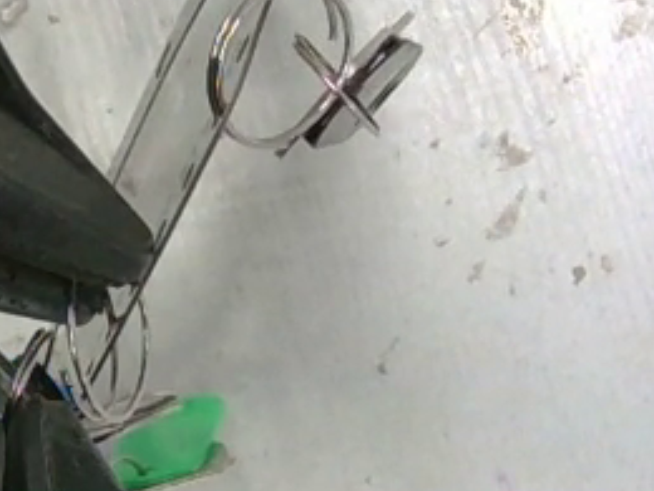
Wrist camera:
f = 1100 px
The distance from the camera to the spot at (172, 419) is 29.0 cm.
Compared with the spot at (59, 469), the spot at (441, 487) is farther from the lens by 18.4 cm.
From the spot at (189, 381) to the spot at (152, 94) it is 7.5 cm.
